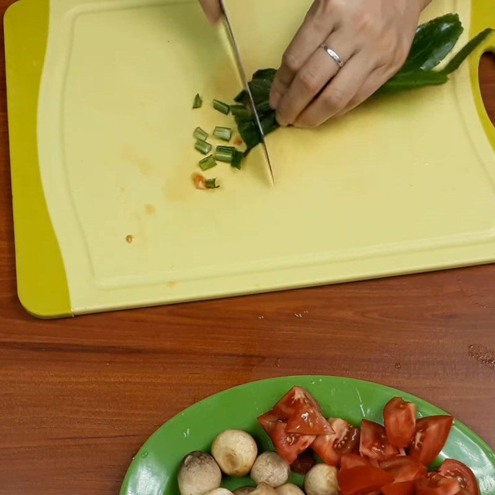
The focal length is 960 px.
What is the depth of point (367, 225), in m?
0.73
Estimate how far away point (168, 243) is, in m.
0.73
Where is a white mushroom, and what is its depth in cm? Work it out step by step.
Position in the image: (234, 452)
Edges: (225, 430), (245, 475)
Size in pixels = √((245 − 225)² + (475 − 430)²) = 49 px
Real size ≈ 3.3 cm
Depth = focal length × real size ÷ size in pixels = 960 × 3.3 ÷ 49 = 64.7 cm
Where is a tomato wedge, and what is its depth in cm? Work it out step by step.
Position in the image: (284, 438)
Edges: (260, 416), (301, 452)
Size in pixels = √((301 − 260)² + (452 − 416)²) = 55 px
Real size ≈ 3.6 cm
Depth = focal length × real size ÷ size in pixels = 960 × 3.6 ÷ 55 = 62.8 cm
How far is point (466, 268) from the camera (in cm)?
72.5
